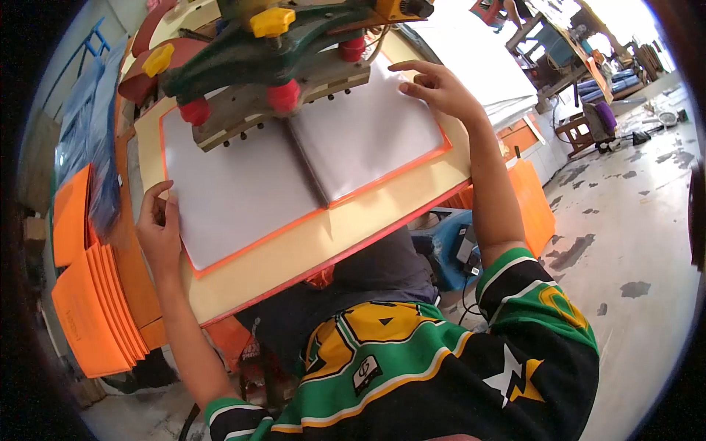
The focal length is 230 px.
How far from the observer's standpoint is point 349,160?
1.104ft

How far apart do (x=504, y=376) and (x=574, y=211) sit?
1182 mm

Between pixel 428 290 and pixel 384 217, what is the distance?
0.860 ft

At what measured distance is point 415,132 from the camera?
1.160 ft

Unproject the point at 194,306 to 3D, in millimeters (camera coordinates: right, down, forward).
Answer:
(-280, 154, 277)

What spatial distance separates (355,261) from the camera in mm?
501

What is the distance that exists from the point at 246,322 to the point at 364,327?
0.414 metres

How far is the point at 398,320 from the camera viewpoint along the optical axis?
0.325 m

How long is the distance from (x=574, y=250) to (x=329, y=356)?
887mm

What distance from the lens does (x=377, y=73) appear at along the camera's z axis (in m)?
0.361

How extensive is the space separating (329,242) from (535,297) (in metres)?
0.293

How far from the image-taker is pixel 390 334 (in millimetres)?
311

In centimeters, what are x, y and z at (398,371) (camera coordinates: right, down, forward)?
(4.3, 18.0, 21.2)

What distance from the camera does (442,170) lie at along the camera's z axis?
0.369 m

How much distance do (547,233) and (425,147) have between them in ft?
2.647

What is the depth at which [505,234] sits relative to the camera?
0.334m

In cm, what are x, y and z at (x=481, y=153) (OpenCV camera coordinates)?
(20.1, -10.2, 33.1)

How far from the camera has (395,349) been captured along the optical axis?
9.98 inches
